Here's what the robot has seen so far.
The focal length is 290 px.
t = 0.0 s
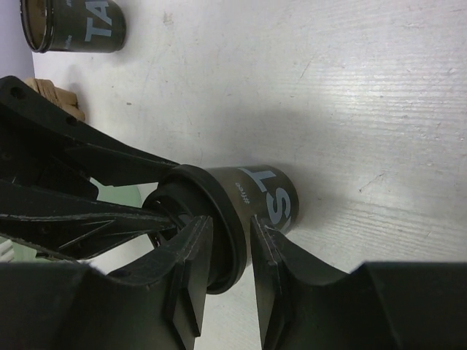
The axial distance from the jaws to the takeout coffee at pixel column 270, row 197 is 3.7 centimeters.
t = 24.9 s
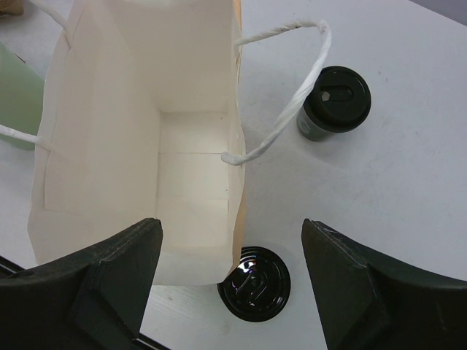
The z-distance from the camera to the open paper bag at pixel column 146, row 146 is 37.0 centimeters.
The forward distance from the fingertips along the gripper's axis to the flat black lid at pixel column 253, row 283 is 4.8 centimeters.
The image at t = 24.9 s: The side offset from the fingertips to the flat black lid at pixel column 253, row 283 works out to 3.1 centimeters to the right.
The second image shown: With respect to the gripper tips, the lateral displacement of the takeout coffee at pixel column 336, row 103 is 13.2 centimeters to the right.
